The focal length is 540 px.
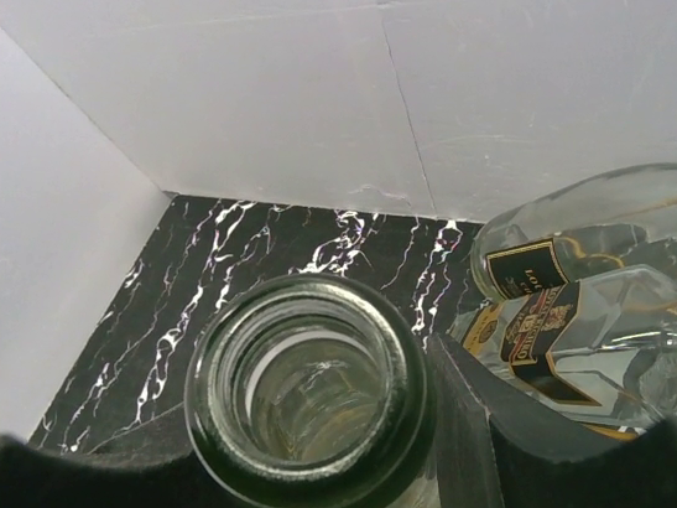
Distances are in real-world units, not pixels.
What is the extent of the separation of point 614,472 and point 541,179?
0.440 metres

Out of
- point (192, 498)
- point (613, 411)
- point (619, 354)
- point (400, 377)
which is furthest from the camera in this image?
point (613, 411)

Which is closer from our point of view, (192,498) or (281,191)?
(192,498)

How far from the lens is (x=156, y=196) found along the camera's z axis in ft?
2.461

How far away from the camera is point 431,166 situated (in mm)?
486

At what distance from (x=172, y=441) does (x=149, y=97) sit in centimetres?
55.7

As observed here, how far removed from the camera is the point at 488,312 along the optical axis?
375mm

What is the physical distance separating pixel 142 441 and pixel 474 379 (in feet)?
0.199

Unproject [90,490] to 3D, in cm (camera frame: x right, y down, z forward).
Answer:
(-1.9, 1.8, 4.1)

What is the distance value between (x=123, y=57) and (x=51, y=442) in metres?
0.396

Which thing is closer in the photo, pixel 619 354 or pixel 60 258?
pixel 619 354

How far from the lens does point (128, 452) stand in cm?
6.8

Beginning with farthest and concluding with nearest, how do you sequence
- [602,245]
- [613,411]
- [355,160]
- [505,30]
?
1. [355,160]
2. [505,30]
3. [602,245]
4. [613,411]

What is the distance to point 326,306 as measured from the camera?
0.098 m

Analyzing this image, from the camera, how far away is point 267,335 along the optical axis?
0.097 m

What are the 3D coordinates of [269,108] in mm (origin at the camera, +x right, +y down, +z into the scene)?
(-64, -135, 510)

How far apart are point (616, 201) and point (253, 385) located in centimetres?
28.1

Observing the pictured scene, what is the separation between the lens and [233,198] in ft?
2.211

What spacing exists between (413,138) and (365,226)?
13.2 cm

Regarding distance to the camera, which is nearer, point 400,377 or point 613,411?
point 400,377

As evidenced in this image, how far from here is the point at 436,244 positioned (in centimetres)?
52.6

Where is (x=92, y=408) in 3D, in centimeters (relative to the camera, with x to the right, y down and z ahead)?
(-25.7, 16.2, 56.8)

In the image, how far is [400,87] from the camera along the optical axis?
0.426 meters
